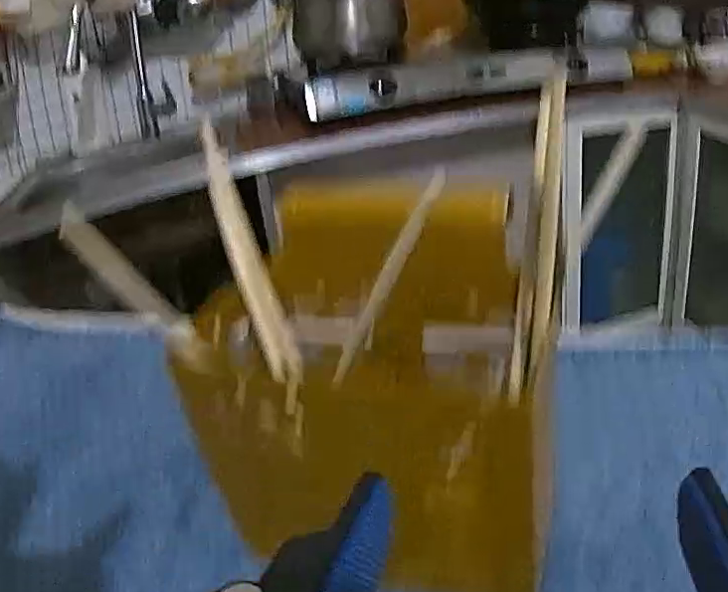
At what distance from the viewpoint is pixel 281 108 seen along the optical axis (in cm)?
139.6

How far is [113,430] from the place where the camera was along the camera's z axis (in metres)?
0.42

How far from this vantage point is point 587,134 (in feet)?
3.81

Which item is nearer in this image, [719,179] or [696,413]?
[696,413]

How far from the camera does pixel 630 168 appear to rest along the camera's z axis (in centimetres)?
122.5

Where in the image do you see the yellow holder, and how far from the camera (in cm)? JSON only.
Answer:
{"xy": [392, 441], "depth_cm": 21.5}

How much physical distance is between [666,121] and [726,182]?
0.628ft

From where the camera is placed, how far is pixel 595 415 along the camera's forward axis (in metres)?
0.35

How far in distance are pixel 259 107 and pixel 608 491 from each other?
134.1cm

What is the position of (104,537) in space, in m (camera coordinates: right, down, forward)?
(-0.164, 0.138, 0.327)

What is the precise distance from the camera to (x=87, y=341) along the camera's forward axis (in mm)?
538

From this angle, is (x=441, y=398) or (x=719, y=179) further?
(x=719, y=179)

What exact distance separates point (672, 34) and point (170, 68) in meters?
1.38

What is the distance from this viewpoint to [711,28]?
4.745ft

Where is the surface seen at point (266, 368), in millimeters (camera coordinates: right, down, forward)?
(-37, 26, 223)

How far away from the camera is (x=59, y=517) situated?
34.5 cm

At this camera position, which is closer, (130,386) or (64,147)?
(130,386)

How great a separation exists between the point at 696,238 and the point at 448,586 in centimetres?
127.7
